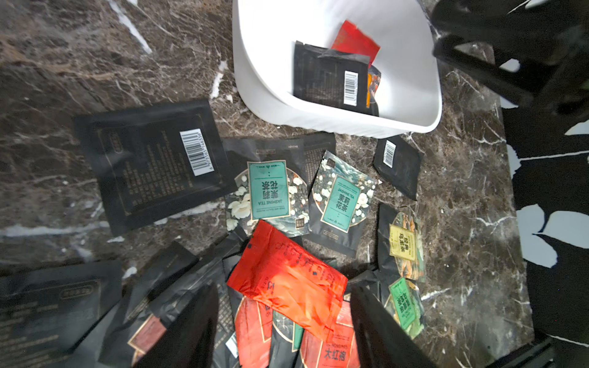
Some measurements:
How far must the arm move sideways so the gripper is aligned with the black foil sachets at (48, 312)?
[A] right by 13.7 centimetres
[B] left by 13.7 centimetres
B
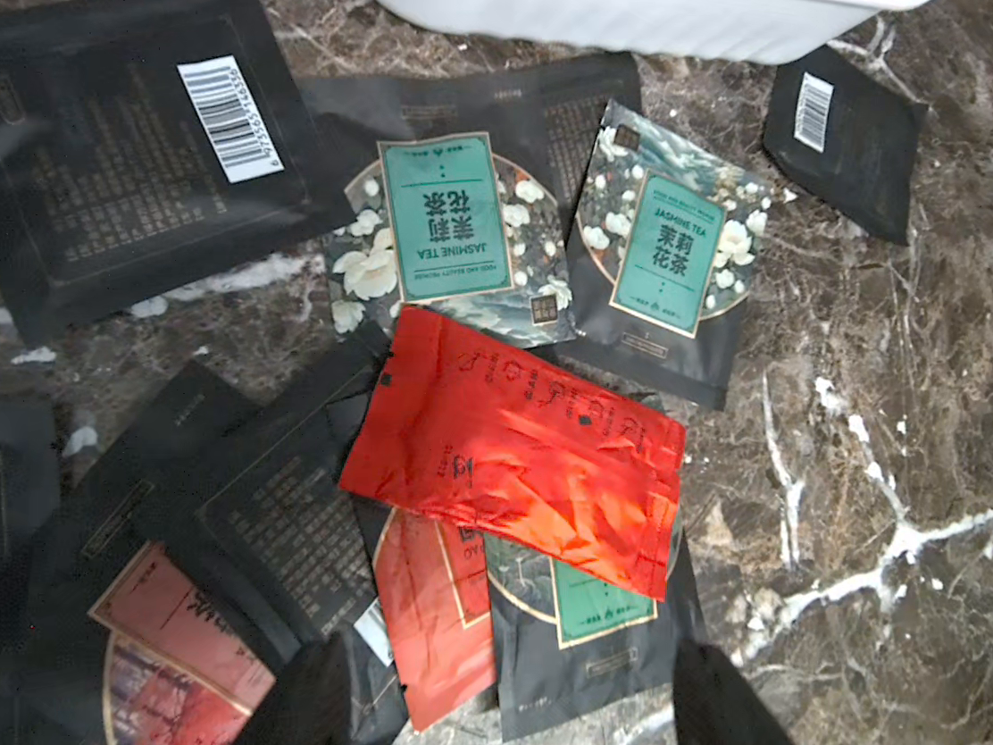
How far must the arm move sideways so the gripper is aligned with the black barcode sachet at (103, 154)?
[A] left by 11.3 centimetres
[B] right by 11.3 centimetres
A
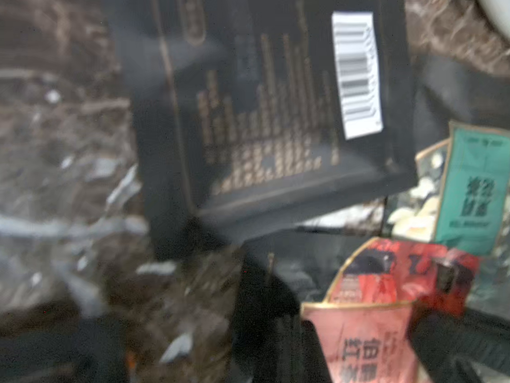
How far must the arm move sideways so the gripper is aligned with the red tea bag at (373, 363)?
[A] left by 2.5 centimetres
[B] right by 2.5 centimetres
B
